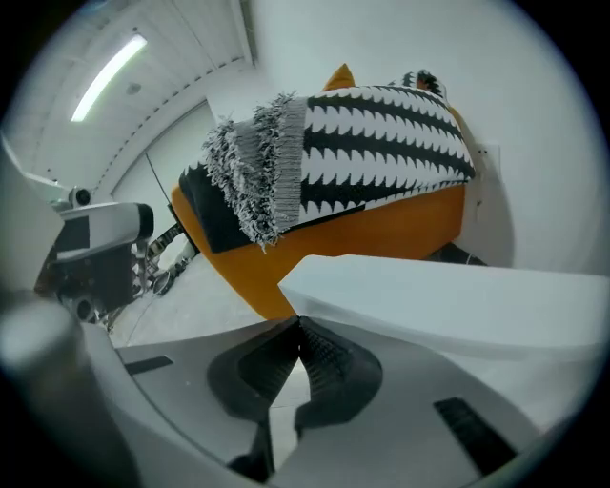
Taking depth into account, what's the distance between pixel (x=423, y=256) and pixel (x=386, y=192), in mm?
Best guess: 301 mm.
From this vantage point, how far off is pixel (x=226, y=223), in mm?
The camera is 192 mm from pixel (x=226, y=223).
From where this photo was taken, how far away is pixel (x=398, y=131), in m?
0.149 m or so.
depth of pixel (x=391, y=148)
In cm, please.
Somewhere near 15.5 cm.
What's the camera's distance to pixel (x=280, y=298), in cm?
The camera is 31.5 cm from pixel (x=280, y=298).
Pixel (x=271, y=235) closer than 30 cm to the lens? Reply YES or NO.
YES
